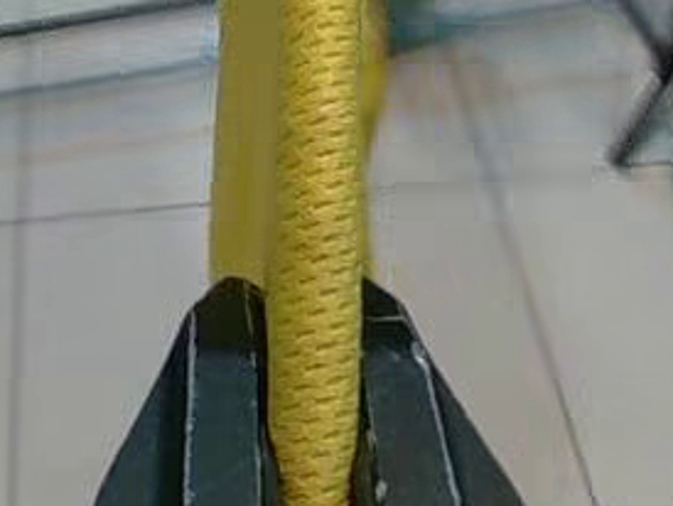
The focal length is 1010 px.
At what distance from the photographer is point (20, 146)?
1.09 metres

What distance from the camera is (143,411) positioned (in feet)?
0.26

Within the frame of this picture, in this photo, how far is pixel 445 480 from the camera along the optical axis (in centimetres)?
7.4

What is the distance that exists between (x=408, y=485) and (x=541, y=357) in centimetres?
100.2

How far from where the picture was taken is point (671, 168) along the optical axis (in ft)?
3.96

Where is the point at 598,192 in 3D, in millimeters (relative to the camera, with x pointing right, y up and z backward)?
(295, 72, -1182)

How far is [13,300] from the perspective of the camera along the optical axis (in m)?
0.99

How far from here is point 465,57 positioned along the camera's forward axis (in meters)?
1.30

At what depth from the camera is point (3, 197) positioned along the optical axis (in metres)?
1.05

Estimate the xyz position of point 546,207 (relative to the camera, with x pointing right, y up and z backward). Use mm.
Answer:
(234, 55, -1169)

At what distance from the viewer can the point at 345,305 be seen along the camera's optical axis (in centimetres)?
7.8

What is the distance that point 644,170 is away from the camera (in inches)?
47.38

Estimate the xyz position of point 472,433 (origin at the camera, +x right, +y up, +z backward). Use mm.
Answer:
(10, -13, -78)

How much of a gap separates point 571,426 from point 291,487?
0.97m
